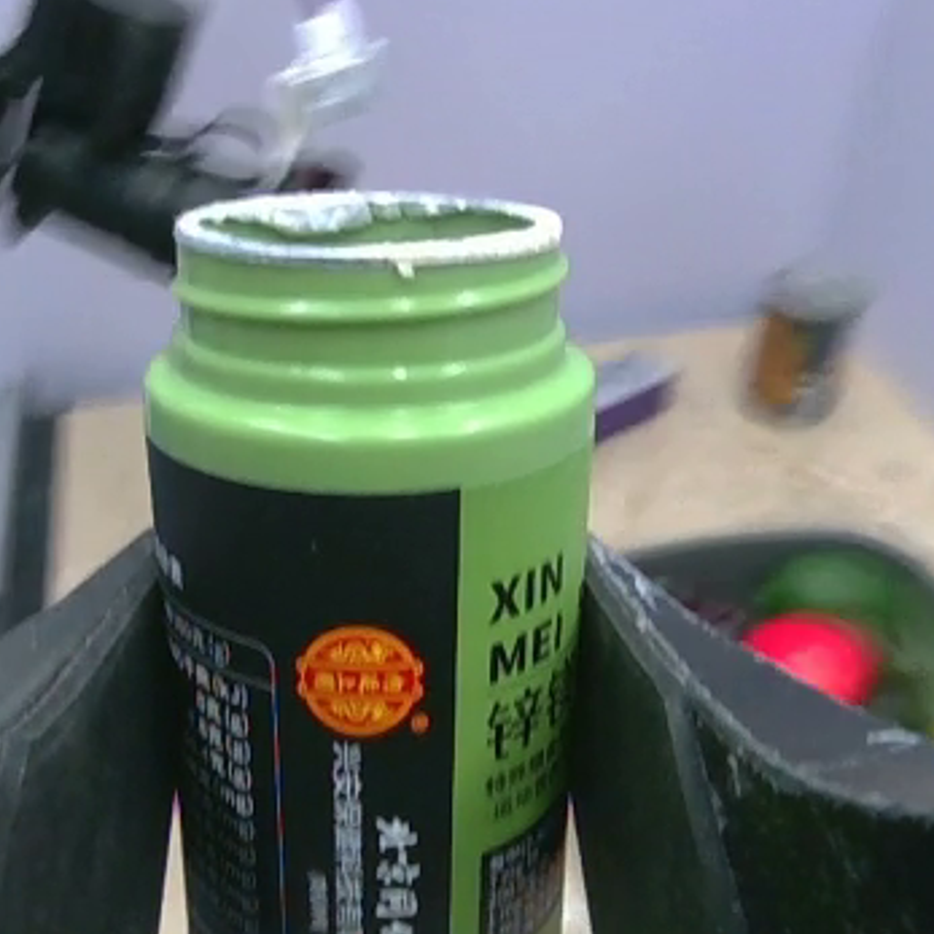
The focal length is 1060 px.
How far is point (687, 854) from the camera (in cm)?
8.5
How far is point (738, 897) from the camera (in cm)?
7.3
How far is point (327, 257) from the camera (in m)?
0.092
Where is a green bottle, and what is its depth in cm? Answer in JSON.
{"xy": [370, 391], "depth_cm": 9.5}
